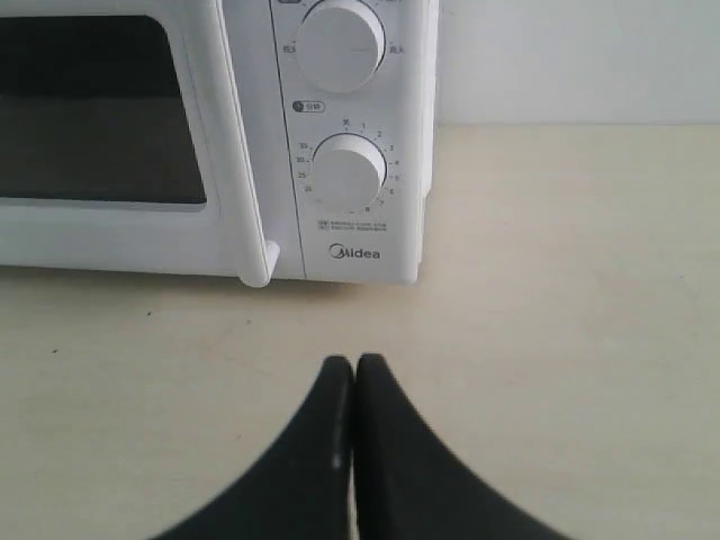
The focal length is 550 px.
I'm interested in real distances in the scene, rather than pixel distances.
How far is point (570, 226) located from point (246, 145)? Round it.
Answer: 0.30 meters.
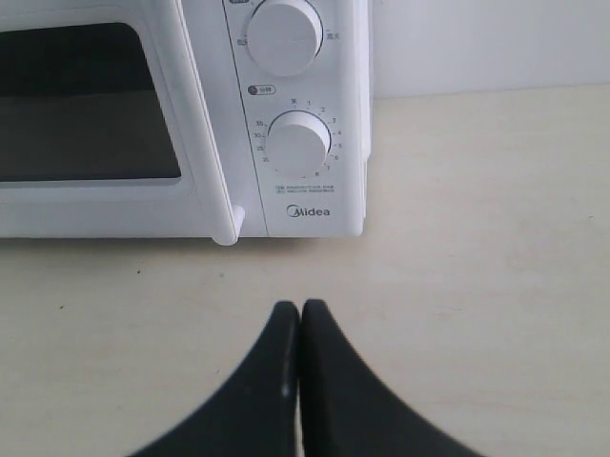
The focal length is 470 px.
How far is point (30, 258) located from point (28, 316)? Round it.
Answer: 0.08 meters.
